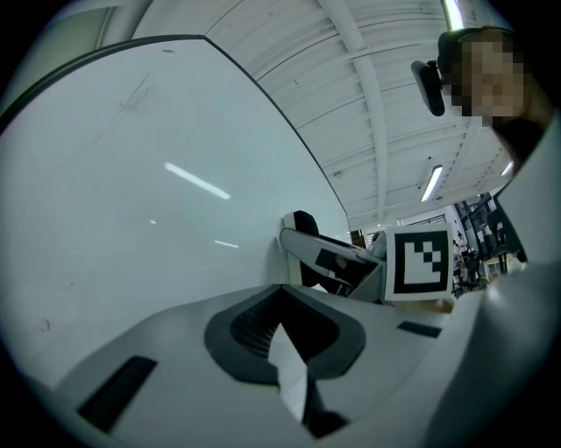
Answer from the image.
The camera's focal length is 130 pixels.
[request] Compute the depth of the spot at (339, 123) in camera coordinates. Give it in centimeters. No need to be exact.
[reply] 121
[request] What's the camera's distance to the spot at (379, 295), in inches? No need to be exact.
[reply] 4
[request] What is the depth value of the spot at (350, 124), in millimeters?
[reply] 1203
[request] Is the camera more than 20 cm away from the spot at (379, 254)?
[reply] nope
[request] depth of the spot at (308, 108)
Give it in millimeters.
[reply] 1087
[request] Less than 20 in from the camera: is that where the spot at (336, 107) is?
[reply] nope
